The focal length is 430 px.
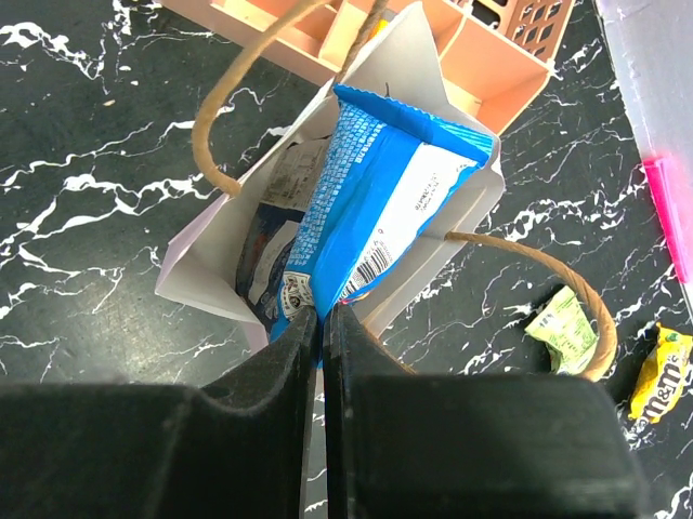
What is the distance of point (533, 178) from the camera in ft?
1.426

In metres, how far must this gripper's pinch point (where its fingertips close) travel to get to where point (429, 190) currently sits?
0.057

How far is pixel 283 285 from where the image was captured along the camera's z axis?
0.486 ft

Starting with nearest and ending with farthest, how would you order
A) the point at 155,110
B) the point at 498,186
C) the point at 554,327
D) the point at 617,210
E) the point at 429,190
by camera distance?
the point at 429,190, the point at 498,186, the point at 155,110, the point at 554,327, the point at 617,210

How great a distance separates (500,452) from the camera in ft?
0.100

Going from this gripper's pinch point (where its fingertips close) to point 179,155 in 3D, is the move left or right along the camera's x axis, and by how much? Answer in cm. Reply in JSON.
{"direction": "left", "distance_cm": 12.4}

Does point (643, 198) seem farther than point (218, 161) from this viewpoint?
Yes

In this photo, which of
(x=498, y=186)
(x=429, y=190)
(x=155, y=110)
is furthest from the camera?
(x=155, y=110)

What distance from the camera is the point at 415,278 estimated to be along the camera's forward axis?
7.41 inches

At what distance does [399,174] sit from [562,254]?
0.373 meters

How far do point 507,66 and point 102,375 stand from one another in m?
0.403

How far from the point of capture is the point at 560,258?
45.3 cm

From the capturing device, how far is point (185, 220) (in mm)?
338

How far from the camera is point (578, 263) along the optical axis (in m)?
0.461

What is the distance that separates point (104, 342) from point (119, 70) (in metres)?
0.207

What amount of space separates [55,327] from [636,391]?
0.586m

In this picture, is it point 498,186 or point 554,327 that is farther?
point 554,327

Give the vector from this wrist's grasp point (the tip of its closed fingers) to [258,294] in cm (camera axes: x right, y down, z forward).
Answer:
(-4.8, 0.3, 11.8)

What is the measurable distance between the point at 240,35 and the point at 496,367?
386mm

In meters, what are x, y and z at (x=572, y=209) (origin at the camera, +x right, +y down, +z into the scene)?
(0.241, -0.058, 0.453)

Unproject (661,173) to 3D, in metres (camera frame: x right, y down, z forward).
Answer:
(0.353, -0.101, 0.473)

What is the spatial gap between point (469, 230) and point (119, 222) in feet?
0.874

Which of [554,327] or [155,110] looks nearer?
[155,110]

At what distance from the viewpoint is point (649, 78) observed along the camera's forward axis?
0.449 m

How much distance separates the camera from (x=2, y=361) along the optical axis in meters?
0.309

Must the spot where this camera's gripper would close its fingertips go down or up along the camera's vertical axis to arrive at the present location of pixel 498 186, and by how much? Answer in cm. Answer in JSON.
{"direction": "up", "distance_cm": 5.0}

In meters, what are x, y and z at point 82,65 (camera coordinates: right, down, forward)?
(-0.194, -0.145, 0.308)
